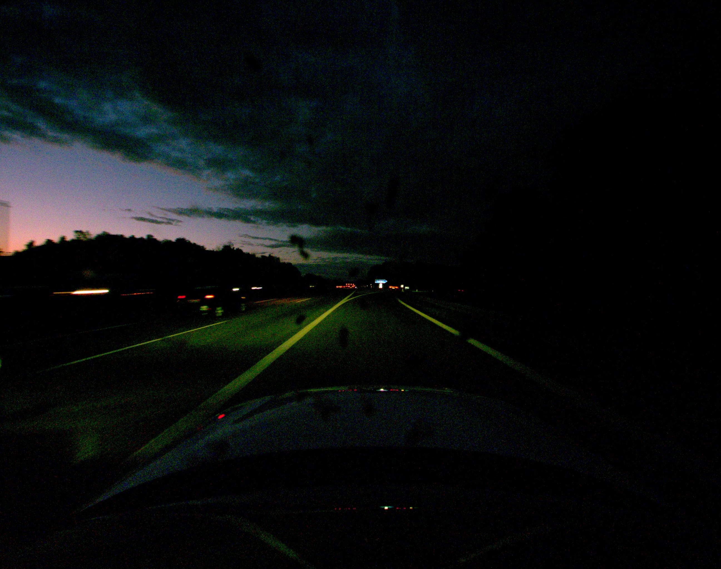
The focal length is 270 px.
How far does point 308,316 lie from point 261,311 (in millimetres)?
4163

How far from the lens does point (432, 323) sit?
10.1 m

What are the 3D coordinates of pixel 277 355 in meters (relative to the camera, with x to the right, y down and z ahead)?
(-1.87, 1.52, 5.71)

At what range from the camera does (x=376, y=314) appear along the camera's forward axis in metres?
13.0

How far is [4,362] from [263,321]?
631cm

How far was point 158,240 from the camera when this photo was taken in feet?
261

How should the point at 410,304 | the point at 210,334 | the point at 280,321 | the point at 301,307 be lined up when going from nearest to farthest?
the point at 210,334, the point at 280,321, the point at 301,307, the point at 410,304

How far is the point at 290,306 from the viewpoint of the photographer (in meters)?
18.1

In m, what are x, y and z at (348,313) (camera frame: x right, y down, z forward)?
(-0.83, 1.52, 13.38)

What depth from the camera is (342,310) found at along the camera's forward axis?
49.7 feet

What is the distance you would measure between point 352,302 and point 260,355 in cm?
1543

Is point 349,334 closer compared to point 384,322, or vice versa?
point 349,334

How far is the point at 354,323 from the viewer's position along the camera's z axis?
10038 millimetres

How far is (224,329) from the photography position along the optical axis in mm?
9262

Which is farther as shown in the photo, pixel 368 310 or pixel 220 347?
pixel 368 310

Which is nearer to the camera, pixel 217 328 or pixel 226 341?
pixel 226 341

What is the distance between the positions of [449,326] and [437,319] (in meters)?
1.76

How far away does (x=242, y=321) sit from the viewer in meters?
11.1

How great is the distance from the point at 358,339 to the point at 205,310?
789cm

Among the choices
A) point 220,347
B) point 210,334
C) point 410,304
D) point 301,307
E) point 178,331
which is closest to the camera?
point 220,347

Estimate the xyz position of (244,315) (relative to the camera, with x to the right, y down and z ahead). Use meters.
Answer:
(-6.01, 1.58, 13.34)

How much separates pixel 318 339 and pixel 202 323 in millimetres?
6150

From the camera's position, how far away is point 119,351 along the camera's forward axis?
6199mm
